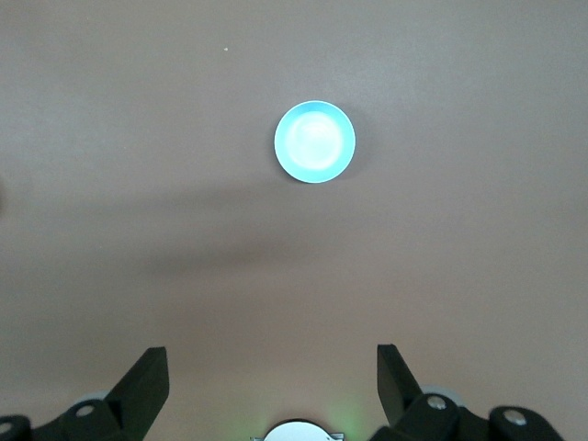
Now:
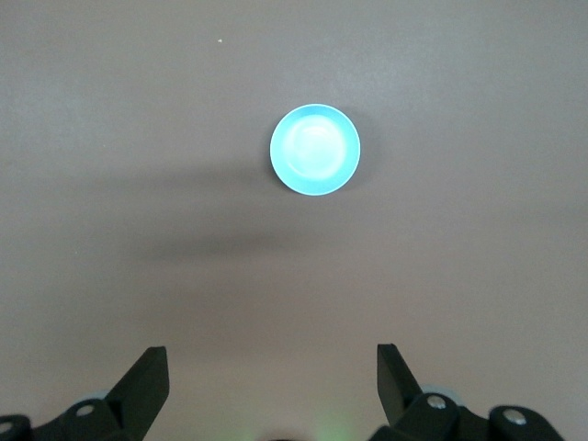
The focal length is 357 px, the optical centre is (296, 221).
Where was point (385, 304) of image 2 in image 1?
[385, 283]
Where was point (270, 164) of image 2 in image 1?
[275, 156]
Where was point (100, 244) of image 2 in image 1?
[121, 238]
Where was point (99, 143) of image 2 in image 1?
[120, 145]
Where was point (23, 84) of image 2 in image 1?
[51, 94]
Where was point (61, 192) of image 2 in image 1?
[85, 191]
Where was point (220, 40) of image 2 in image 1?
[225, 49]
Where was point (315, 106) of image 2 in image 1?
[313, 102]
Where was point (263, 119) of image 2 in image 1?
[266, 117]
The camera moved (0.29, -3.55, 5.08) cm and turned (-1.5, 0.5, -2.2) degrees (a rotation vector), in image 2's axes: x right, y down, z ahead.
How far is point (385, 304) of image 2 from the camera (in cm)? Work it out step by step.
Same point in image 1: (385, 283)
Lens distortion: small
Without the rotation = (385, 283) rotated by (1.5, -0.5, 2.2) degrees = (379, 277)
Shift in y = 277 - 304 = -27 px
Pixels from centre = 277 - 221 = 56 px
Depth = (focal length * move down - pixels from centre * move ahead) / shift = (357 * (-3.55) - 56 * 5.08) / (-27) = (-1267.35 - 284.48) / (-27) = -1551.83 / (-27) = 57.5 cm
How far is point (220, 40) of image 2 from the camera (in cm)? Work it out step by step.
Same point in image 1: (225, 49)
Lens distortion: small
Without the rotation = (225, 49) rotated by (1.5, -0.5, 2.2) degrees = (228, 34)
Shift in x = 228 - 220 = 8 px, too small to triangulate
Depth: about 47.8 cm
